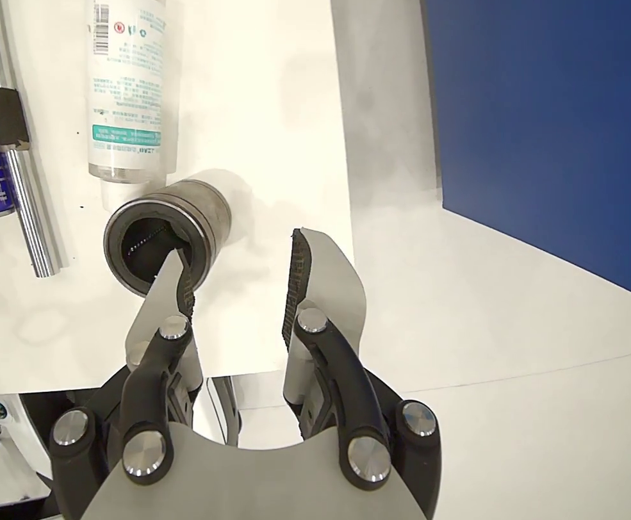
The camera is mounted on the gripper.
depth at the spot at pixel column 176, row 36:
0.16 metres.
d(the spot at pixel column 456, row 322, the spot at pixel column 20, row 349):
1.04 metres.
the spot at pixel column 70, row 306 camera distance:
0.21 metres.
